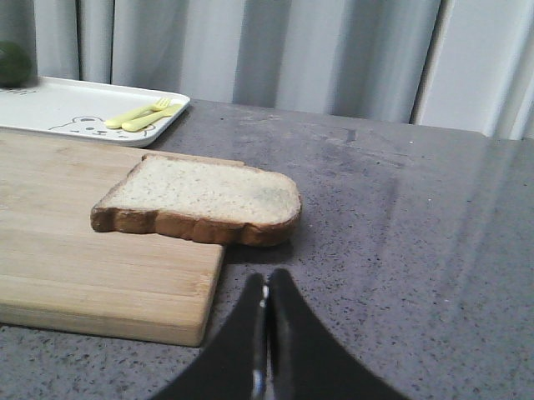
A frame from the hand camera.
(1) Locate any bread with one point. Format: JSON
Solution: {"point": [204, 201]}
